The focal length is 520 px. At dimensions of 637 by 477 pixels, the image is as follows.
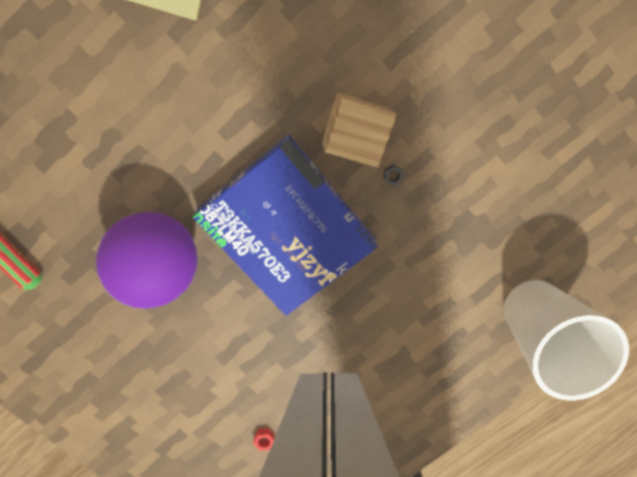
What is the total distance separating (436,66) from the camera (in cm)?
36.0

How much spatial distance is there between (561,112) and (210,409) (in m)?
0.37

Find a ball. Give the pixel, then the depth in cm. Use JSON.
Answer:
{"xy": [147, 259], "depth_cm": 33.2}

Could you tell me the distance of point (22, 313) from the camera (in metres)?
0.41

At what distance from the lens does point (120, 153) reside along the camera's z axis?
37.0 cm

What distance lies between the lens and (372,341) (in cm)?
43.7

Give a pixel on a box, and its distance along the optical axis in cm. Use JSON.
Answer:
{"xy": [285, 226], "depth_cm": 37.3}

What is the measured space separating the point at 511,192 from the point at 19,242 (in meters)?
0.37

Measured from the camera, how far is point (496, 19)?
35.0 cm

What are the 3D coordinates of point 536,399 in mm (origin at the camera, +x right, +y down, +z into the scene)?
(652, 479, 1562)

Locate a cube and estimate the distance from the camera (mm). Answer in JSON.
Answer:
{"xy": [358, 129], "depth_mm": 335}

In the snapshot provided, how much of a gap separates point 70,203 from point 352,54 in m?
0.23

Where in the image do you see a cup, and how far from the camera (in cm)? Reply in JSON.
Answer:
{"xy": [571, 348], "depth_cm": 40.5}

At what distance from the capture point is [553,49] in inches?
14.16

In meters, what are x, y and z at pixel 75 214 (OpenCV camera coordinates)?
(-0.178, -0.018, 0.384)

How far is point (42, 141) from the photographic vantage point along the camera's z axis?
14.32 inches

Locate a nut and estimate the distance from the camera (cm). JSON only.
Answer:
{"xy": [395, 180], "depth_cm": 38.3}

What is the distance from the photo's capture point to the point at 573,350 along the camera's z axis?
15.90 inches
